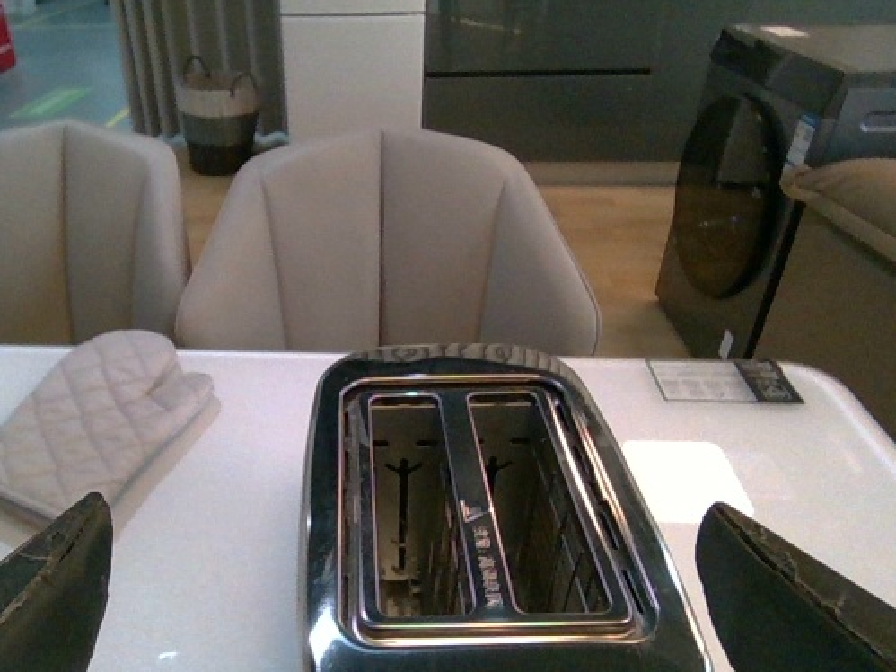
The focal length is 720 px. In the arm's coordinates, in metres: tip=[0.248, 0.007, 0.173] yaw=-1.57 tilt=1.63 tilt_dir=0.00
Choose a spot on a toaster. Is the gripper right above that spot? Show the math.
Toaster: pixel (489, 554)
Where the gripper would land: below the picture
Offset right in the picture ≈ 0.050 m
Offset up in the picture ≈ 0.159 m
Picture right, in the arm's axes = (cos(yaw), sin(yaw)) = (cos(-1.57), sin(-1.57)) = (0.001, -1.000)
Picture up, in the arm's axes = (-sin(yaw), cos(yaw)) = (1.000, 0.001)
Move = offset right * picture right + offset up * picture up = 0.050 * (0.001, -1.000) + 0.159 * (1.000, 0.001) = (0.159, -0.050) m
New position = tip + move = (0.248, 0.007) + (0.159, -0.050) = (0.407, -0.043) m
Distance to move = sqrt(0.159^2 + (-0.050)^2) = 0.167 m
Lined up (within 0.02 m)? 0.167 >= 0.02, so no
